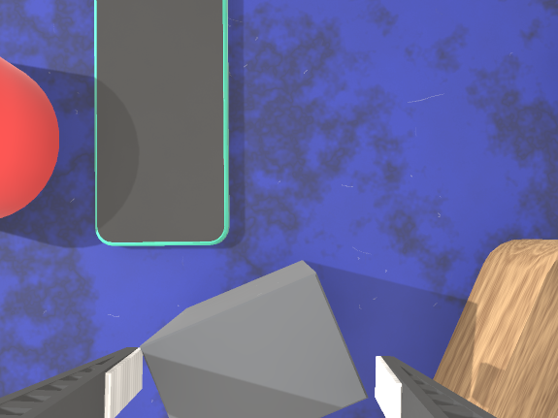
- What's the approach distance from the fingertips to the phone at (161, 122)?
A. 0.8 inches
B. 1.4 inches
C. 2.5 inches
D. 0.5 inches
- C.
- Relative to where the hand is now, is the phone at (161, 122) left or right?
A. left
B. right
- A.
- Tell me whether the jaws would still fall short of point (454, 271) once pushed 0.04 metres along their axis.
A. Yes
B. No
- A.
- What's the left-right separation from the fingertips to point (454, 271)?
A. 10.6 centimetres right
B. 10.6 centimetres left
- A.
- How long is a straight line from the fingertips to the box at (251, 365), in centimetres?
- 0.5 centimetres
